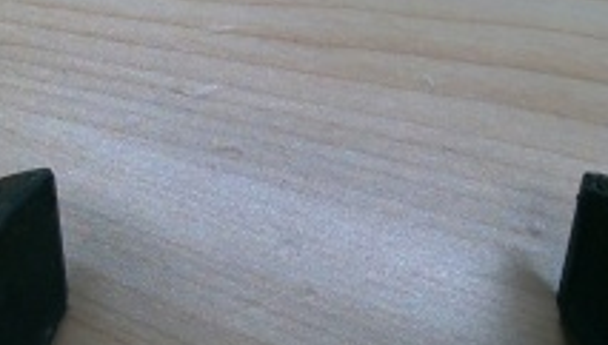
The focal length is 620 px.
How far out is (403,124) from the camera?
0.119 m

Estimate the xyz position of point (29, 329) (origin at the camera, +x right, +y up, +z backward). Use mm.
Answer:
(-35, -20, -77)

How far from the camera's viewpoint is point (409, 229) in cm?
10.9

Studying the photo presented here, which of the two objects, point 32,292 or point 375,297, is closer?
point 32,292

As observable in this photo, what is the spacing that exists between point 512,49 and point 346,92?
1.40 inches

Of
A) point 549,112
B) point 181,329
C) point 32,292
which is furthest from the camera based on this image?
point 549,112

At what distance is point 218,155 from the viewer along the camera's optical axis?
0.370ft

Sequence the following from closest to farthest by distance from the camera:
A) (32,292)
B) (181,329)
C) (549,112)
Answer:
(32,292) < (181,329) < (549,112)

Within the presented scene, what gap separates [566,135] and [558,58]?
0.018m

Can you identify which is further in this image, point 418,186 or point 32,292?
point 418,186

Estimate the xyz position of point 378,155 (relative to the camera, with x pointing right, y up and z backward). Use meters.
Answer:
(0.013, 0.003, -0.115)

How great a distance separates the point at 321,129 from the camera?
117mm

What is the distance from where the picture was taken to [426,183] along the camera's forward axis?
0.113 meters

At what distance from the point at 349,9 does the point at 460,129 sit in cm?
3.5

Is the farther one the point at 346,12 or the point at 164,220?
the point at 346,12

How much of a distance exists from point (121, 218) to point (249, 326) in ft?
0.097

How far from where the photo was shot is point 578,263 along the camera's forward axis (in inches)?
3.54

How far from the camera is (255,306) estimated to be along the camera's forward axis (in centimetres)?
10.0

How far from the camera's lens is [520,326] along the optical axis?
102 millimetres

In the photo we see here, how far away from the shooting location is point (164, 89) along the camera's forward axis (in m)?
0.119

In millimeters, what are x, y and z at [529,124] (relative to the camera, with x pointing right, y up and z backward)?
(42, 9, -120)

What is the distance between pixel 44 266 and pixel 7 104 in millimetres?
48
